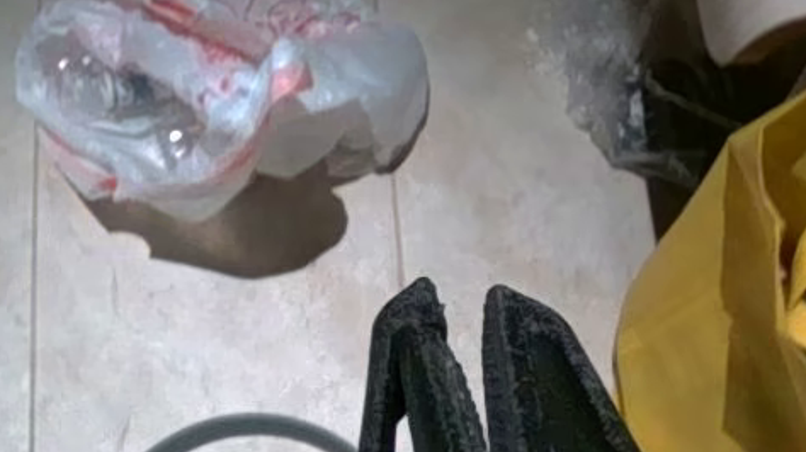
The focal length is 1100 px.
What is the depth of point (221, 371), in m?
0.884
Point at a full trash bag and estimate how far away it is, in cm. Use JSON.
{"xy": [216, 96], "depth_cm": 72.6}
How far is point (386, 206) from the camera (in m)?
0.930
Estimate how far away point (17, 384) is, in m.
0.882
